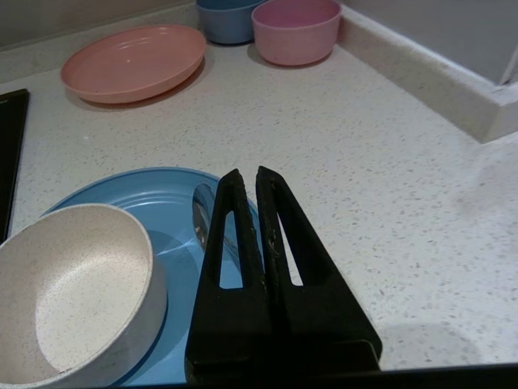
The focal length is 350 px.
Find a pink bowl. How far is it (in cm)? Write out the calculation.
Location: (286, 41)
Edge pixels: (254, 32), (337, 32)
Apparent size = 337 - 254 = 83 px
Real size ≈ 11.0 cm
Distance from the camera = focal length × real size / apparent size = 350 × 11.0 / 83 = 46.4 cm
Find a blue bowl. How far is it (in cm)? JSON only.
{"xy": [234, 20], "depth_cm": 51.4}
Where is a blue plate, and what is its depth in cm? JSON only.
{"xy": [150, 190], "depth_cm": 32.3}
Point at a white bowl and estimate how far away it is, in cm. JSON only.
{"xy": [63, 304], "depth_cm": 25.3}
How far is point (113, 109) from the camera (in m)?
0.457
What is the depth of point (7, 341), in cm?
22.1
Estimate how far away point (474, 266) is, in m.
0.255
